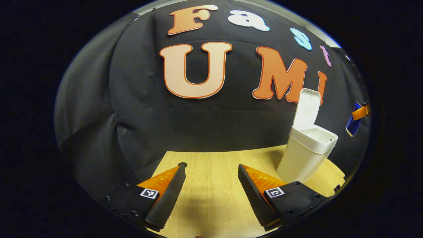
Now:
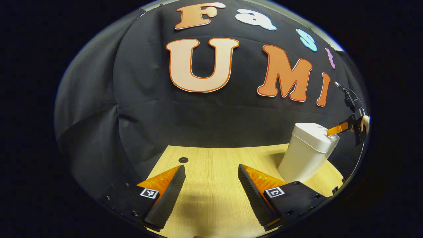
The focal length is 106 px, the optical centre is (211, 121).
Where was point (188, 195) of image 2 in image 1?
[188, 198]
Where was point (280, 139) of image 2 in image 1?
[278, 141]
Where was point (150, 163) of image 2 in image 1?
[150, 169]
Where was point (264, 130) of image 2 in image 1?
[261, 133]
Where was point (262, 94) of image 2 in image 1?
[257, 97]
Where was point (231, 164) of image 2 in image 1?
[230, 167]
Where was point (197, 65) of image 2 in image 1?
[191, 71]
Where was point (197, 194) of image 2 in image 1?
[197, 198]
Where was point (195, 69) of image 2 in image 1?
[189, 75]
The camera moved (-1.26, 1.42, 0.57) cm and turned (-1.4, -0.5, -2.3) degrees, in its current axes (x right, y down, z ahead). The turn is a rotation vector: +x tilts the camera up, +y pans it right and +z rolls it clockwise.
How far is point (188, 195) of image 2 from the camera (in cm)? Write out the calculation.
Same point in image 1: (188, 198)
Lens distortion: too large to triangulate
Depth by eye ≈ 31.1 cm
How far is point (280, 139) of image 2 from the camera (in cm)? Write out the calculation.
Same point in image 1: (278, 141)
Lens distortion: too large to triangulate
Depth by eye ≈ 51.9 cm
